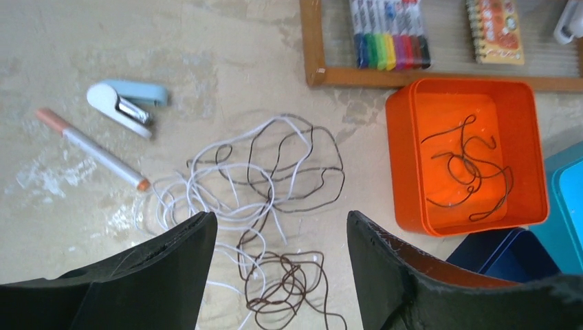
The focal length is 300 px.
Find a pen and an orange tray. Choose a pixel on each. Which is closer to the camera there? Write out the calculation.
Pen: pixel (47, 116), depth ≈ 28.4 cm
Orange tray: pixel (430, 108), depth ≈ 40.4 cm
Compare the depths: 28.4 < 40.4
Closer: pen
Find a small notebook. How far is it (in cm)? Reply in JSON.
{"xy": [492, 14], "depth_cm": 41.2}
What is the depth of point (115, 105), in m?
0.285
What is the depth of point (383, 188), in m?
0.379
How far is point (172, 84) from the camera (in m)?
0.324
